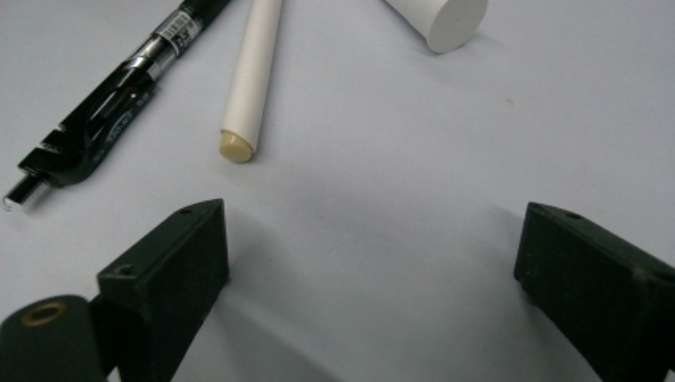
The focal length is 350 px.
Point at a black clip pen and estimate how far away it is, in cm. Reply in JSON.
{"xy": [62, 163], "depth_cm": 10.8}
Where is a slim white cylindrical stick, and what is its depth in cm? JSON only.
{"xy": [244, 110], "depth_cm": 11.4}
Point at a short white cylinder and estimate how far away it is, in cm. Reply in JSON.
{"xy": [446, 19], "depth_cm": 12.9}
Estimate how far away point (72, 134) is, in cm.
11.1
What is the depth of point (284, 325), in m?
0.093
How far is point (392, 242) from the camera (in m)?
0.105
